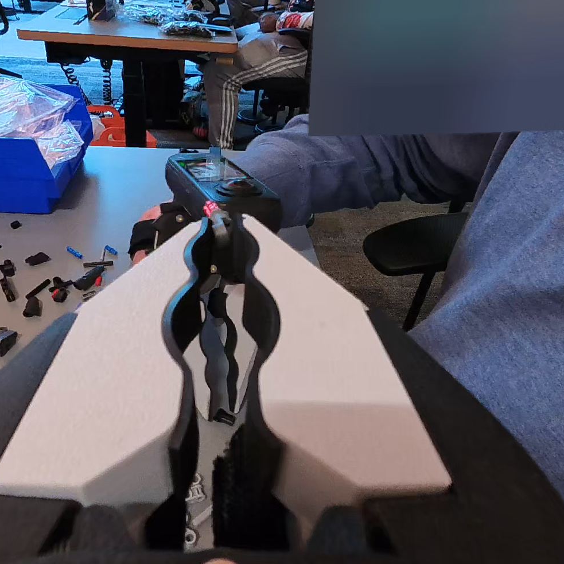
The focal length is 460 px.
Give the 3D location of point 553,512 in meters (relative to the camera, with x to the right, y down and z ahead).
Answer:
(0.035, 0.030, 0.066)

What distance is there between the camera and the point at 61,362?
79 mm

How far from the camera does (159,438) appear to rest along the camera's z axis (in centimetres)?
6.8

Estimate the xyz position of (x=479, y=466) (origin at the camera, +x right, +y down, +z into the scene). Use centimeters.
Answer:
(2.7, 2.6, 7.1)

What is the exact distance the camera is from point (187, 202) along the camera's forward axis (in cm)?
27.6

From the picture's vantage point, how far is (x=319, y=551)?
5.7cm

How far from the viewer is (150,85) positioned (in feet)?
8.932

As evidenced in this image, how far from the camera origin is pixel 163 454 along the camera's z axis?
0.221ft

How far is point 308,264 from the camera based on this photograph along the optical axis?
11.1cm

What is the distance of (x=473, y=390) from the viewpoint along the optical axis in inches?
13.03

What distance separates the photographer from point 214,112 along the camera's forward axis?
2.115m

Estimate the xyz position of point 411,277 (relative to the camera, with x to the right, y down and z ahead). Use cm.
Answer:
(49.3, -2.0, 191.1)

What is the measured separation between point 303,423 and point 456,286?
1.121ft
